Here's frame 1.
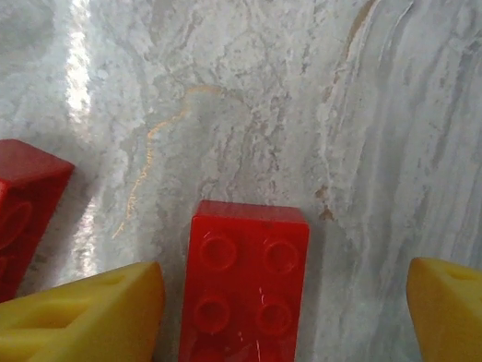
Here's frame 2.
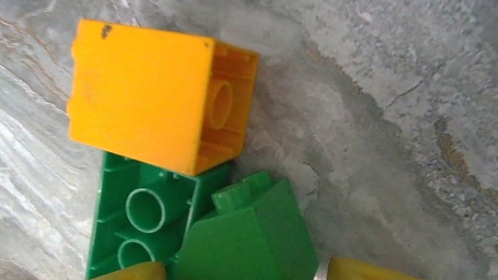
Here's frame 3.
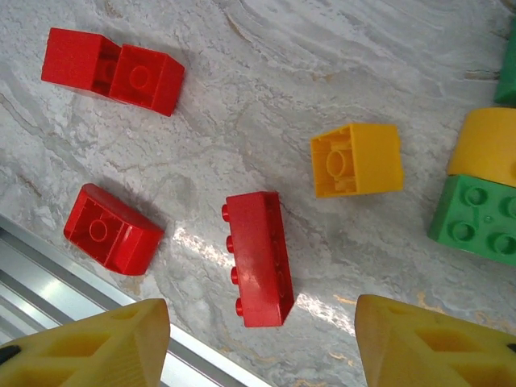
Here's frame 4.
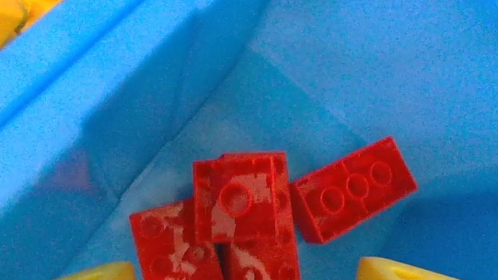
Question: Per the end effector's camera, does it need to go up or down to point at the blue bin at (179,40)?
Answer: up

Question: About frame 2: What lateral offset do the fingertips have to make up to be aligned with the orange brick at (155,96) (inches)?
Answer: left 0.8 inches

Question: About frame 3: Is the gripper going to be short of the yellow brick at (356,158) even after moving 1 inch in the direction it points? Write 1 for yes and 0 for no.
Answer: 1

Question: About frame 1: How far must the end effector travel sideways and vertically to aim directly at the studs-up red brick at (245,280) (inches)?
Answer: left 0.4 inches and down 0.1 inches

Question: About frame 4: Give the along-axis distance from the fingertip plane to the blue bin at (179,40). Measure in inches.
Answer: 0.6 inches

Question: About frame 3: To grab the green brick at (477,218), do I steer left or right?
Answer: right

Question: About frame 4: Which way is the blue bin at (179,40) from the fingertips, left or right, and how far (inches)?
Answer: left 0.6 inches

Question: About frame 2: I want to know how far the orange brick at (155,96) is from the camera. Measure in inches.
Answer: 3.3 inches

